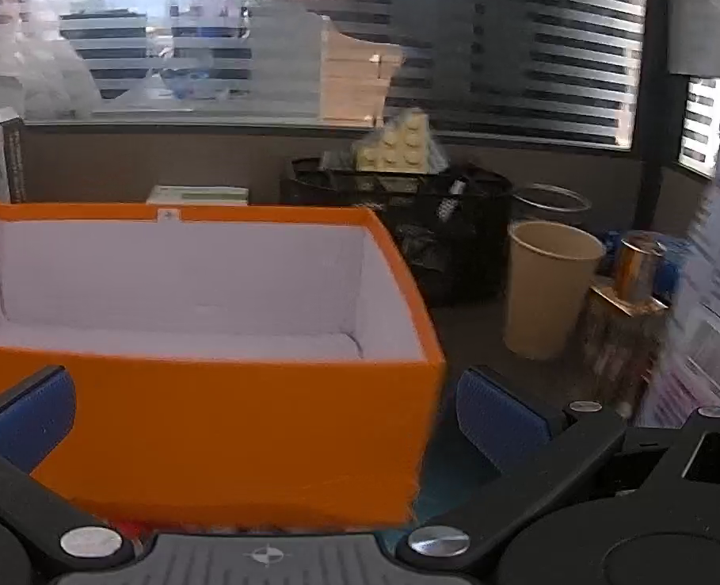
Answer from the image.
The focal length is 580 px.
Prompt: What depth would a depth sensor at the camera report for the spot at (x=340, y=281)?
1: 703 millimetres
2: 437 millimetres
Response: 2

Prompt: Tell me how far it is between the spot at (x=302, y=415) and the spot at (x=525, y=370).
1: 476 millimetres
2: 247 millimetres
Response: 2

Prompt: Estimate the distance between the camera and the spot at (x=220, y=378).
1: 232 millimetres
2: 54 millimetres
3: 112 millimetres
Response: 1

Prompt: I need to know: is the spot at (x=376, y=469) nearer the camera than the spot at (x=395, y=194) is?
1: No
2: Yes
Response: 2

